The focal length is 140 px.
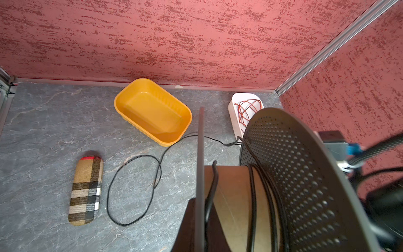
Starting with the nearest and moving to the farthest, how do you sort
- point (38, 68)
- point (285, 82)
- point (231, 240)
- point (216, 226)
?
point (216, 226)
point (231, 240)
point (38, 68)
point (285, 82)

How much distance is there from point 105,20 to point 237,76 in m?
0.53

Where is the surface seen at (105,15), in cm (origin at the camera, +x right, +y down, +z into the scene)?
(-24.2, -26.2, 36.2)

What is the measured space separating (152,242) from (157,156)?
22.5cm

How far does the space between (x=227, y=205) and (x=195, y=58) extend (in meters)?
0.53

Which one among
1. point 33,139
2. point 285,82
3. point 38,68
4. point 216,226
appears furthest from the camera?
point 285,82

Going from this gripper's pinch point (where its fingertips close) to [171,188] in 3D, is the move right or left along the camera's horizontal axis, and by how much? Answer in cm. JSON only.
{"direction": "left", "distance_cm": 9.3}

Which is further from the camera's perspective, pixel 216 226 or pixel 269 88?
pixel 269 88

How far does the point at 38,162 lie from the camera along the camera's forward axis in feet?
1.27

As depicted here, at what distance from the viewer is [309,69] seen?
72.0 centimetres

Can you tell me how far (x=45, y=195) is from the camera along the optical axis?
36.4 cm

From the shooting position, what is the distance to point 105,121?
482mm

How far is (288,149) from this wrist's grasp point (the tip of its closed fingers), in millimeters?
72

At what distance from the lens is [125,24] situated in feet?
1.27

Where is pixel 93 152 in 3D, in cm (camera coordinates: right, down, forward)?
(-32.7, 7.7, 43.5)

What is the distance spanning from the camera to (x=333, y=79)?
0.64 metres

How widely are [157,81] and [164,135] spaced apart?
9.30 inches

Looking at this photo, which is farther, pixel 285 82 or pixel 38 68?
pixel 285 82

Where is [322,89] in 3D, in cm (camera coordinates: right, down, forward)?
(59.0, -16.0, 68.2)

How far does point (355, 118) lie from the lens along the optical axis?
1.908 feet

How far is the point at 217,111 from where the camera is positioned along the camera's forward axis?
0.65 m

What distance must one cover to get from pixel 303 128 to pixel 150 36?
18.84 inches

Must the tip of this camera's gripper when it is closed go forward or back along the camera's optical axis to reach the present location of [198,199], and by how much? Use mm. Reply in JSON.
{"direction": "back", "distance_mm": 23}

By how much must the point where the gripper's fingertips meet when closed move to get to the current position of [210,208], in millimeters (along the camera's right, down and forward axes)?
(7, -6, -13)

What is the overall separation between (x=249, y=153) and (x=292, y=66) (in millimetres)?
753

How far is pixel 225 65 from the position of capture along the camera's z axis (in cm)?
60.2

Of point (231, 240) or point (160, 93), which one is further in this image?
point (160, 93)
